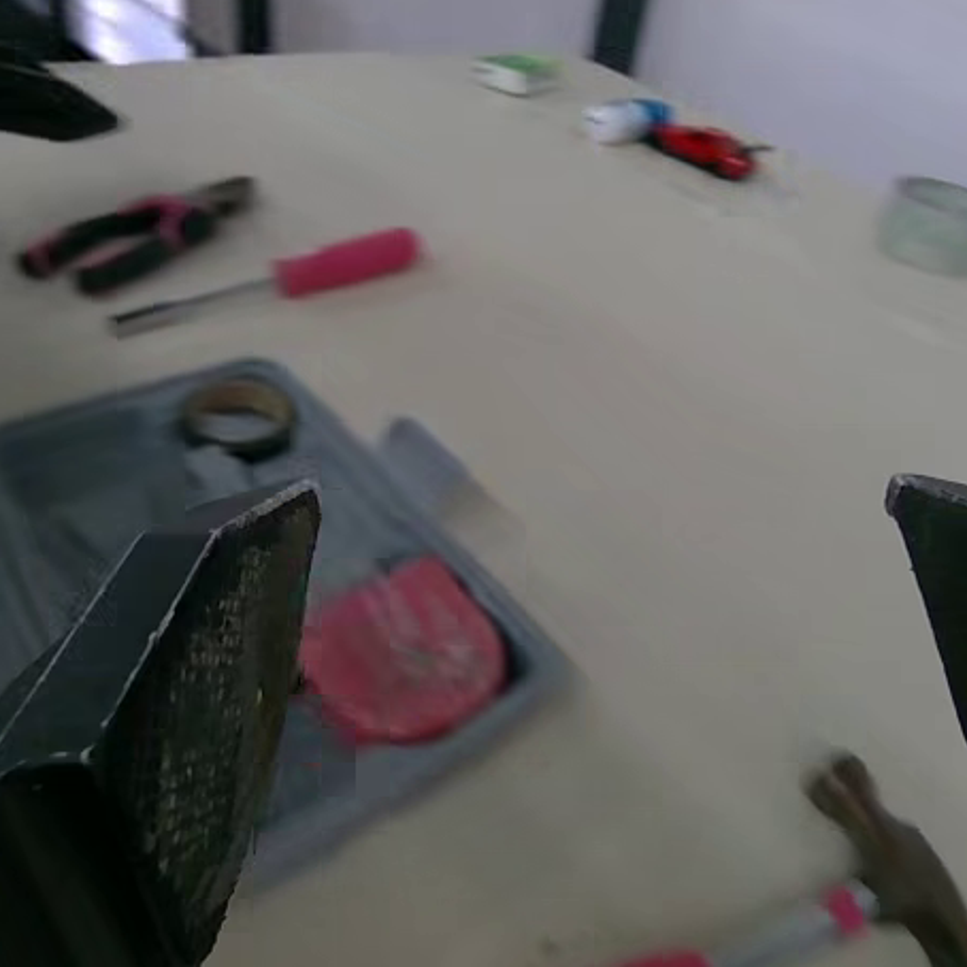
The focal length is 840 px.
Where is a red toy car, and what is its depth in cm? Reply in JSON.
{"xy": [706, 152], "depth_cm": 66.2}
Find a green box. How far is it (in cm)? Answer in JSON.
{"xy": [529, 73], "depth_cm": 74.8}
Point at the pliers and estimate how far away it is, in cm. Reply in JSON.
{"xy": [133, 228], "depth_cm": 44.7}
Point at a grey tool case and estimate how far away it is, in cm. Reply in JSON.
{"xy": [79, 490], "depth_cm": 28.6}
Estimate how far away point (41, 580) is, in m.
0.249
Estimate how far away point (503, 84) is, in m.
0.758
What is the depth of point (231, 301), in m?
0.411
